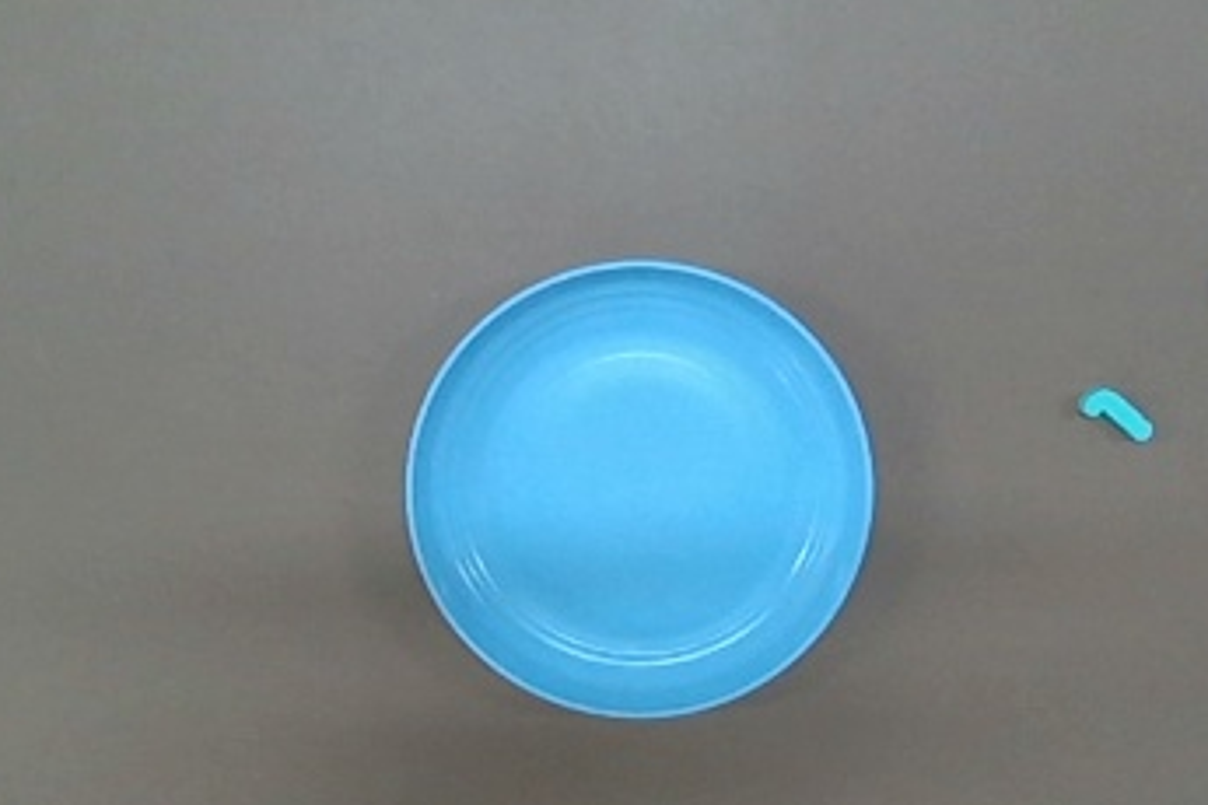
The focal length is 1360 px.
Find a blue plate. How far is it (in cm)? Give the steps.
Pixel: (642, 456)
Edges: (407, 490), (873, 490)
Span in pixels = 873 − 407 = 466 px
Actual span ≈ 19.7 cm
Distance = focal length × actual span / span in pixels = 1360 × 19.7 / 466 = 57.5 cm
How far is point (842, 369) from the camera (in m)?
0.59
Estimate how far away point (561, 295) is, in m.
0.57
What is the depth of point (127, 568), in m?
0.60
